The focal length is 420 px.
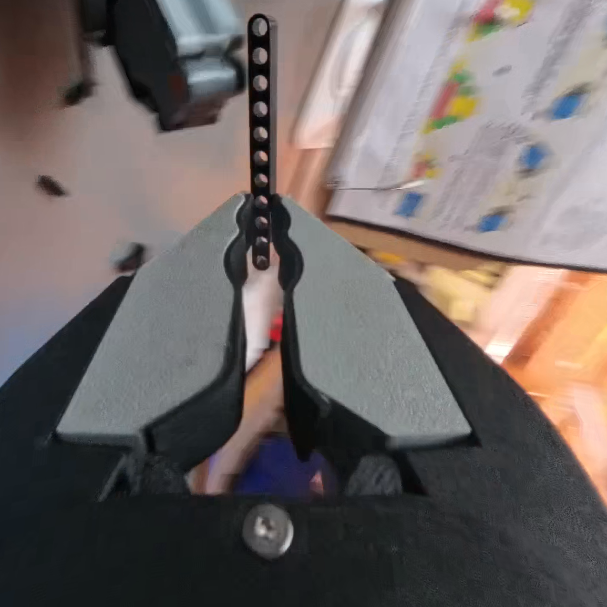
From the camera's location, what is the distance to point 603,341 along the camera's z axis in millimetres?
4830

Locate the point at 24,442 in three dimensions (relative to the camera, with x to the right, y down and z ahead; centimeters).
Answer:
(-4.2, 2.0, 6.3)

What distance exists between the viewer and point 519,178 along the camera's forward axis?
0.449m

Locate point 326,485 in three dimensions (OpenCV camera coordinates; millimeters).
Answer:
(35, 362, 954)

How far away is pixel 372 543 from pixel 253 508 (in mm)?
14

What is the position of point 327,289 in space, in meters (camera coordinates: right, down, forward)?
(0.004, -0.004, 0.094)

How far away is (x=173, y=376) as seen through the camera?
0.074m

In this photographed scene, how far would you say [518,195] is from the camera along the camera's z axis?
464mm

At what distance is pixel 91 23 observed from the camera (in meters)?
0.129

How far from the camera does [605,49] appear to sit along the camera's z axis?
14.63 inches

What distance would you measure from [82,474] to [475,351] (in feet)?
0.224

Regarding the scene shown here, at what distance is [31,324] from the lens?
0.240m

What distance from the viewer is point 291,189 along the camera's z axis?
21.37 inches

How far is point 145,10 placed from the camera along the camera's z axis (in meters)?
0.112
